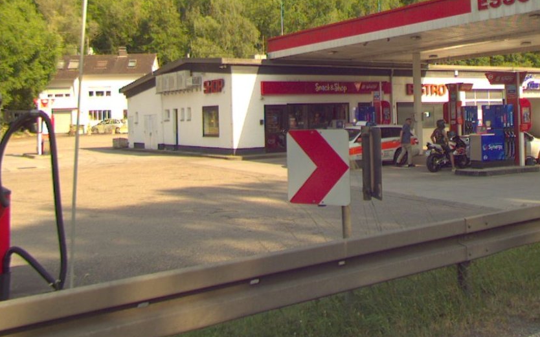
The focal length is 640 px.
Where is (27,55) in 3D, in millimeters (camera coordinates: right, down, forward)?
(-23118, -10382, 61756)

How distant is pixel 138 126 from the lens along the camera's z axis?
40.9 meters

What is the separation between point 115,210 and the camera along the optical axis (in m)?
13.6

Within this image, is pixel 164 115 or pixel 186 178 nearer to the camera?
pixel 186 178

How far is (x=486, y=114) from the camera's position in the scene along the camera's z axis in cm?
2049

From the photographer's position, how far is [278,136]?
32.3 m

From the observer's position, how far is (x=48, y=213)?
13669 mm

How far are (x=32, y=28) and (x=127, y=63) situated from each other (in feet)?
46.2

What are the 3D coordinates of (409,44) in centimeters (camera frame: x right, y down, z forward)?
(596, -507, 2675)

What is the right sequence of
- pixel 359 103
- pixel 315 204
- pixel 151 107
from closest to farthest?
pixel 315 204, pixel 359 103, pixel 151 107

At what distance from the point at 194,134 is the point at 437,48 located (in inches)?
511

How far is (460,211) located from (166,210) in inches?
234

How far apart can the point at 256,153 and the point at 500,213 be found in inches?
704

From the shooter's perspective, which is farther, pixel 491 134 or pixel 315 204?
pixel 491 134

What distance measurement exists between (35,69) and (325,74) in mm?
45454

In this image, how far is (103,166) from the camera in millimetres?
26700

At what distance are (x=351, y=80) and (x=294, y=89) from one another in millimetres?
3407

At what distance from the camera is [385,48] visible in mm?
28155

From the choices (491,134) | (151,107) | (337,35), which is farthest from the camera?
(151,107)

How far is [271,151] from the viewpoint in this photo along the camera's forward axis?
30.0 meters

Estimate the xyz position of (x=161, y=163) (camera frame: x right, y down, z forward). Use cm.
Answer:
(-451, -24, 2737)

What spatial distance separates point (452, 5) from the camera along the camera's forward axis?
1938cm

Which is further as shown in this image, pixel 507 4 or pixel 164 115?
pixel 164 115
